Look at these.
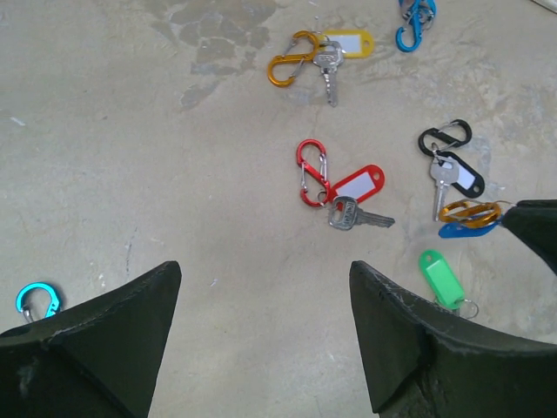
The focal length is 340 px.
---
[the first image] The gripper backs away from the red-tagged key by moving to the left.
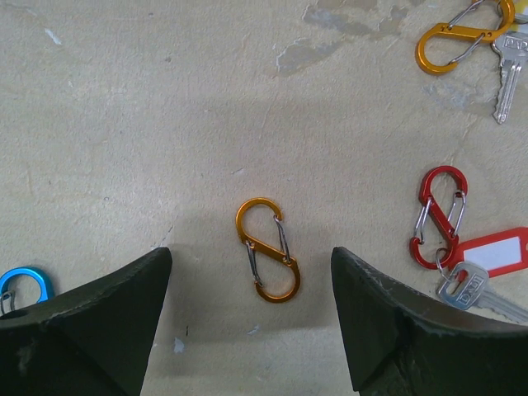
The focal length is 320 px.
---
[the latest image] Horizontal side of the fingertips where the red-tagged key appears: right
